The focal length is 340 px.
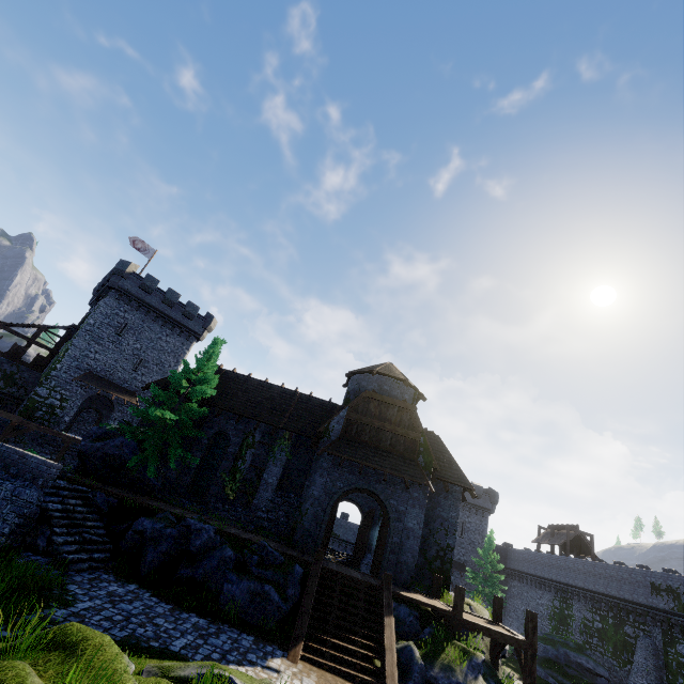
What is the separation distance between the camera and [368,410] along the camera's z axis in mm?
20281

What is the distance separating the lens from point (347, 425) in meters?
19.8

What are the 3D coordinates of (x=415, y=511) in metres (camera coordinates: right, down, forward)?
(3.82, 8.85, 17.86)

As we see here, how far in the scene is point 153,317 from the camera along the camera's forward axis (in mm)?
37469

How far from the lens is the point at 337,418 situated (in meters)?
19.9

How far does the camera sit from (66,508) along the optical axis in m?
12.4

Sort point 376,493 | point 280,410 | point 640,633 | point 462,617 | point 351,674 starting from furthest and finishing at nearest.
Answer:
point 640,633, point 280,410, point 376,493, point 462,617, point 351,674

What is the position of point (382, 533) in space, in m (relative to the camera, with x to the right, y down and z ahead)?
(2.08, 9.97, 17.78)

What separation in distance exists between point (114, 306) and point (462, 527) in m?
52.6

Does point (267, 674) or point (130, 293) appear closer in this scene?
point (267, 674)

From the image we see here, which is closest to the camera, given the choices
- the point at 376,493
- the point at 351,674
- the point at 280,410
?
the point at 351,674

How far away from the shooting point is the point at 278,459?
70.2 ft

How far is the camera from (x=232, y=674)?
6840 millimetres

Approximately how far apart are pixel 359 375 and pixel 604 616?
108 ft

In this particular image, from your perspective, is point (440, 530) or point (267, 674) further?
point (440, 530)

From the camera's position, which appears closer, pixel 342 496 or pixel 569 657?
pixel 342 496

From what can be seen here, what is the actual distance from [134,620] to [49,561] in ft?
14.4

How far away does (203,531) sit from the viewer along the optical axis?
13516mm

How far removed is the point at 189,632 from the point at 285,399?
50.3ft

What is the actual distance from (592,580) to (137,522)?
41.7 m

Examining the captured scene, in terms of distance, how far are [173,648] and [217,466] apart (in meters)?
13.2

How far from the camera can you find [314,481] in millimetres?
18266

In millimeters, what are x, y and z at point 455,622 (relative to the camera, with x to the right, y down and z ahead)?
(4563, 11247, 13711)
